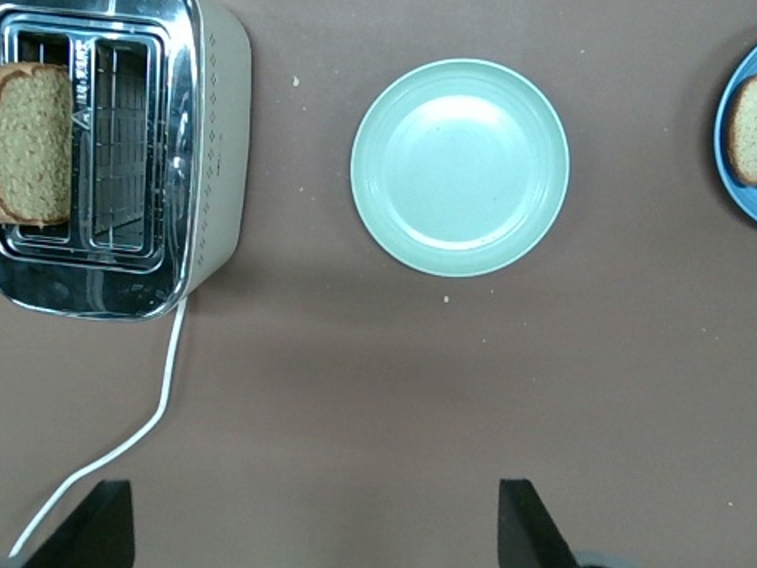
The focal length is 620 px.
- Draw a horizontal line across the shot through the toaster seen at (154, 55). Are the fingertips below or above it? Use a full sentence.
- In the shot, the fingertips are below the toaster seen at (154, 55).
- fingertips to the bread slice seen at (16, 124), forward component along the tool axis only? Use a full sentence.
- Only counting the approach direction, the bread slice seen at (16, 124) is forward of the fingertip plane by 23.6cm.
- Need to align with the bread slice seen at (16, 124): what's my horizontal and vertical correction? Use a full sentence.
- The in-plane displacement between the gripper axis and the bread slice seen at (16, 124) amounts to 20.5cm left and 12.7cm up.
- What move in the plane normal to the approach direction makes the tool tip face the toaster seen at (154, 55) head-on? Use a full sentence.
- Aiming the tool tip at the toaster without moving forward requires 12.2cm left and 17.3cm up.
